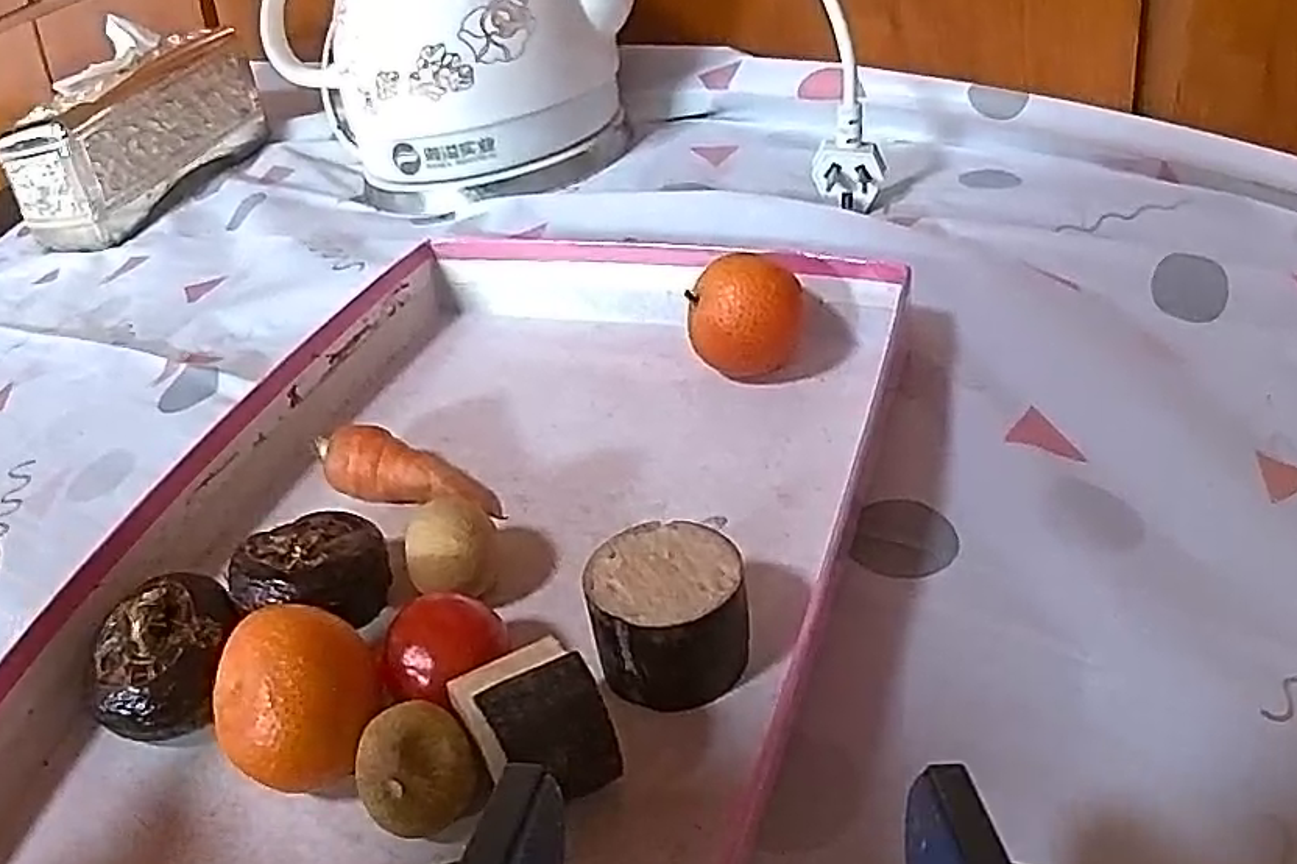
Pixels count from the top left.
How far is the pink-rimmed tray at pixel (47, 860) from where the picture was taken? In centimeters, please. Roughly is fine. 18 centimeters
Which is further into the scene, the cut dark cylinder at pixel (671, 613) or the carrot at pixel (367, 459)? The carrot
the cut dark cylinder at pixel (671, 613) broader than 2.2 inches No
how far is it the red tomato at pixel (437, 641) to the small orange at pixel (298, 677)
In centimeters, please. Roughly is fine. 3 centimeters
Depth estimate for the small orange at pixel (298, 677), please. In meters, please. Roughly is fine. 0.18 meters
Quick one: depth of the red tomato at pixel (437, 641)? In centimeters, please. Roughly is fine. 20 centimeters
